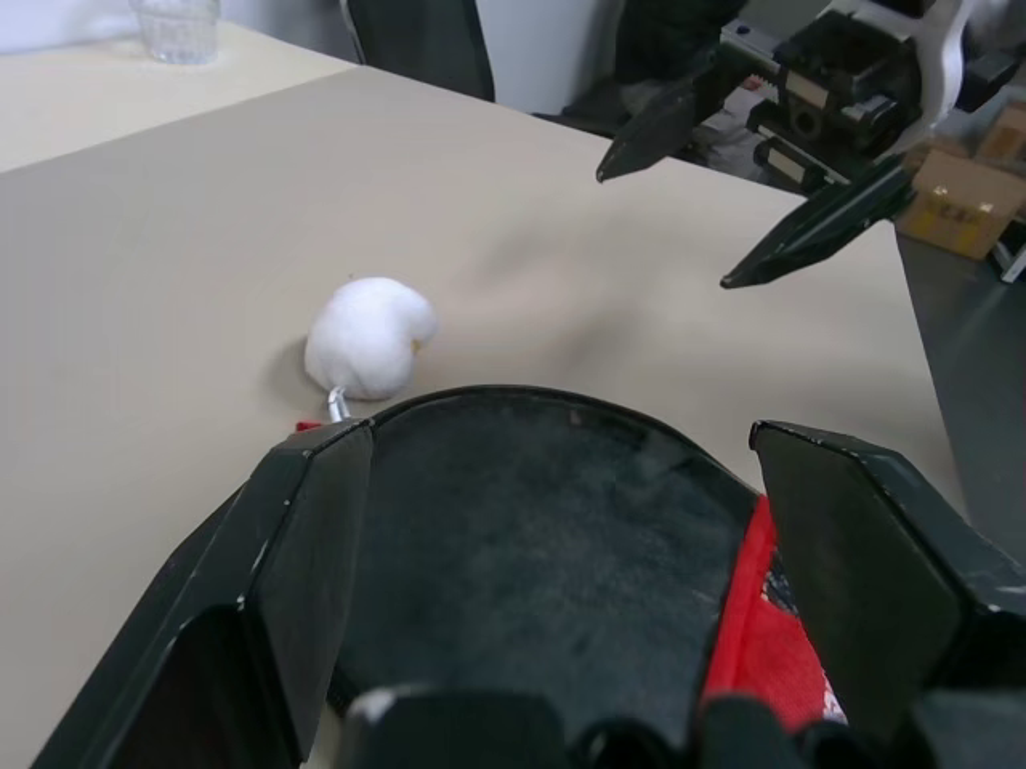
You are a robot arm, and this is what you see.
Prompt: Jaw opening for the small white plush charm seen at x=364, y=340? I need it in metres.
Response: approximately 0.047 m

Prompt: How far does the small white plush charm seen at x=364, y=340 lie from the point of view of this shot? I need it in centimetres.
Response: approximately 27.3 cm

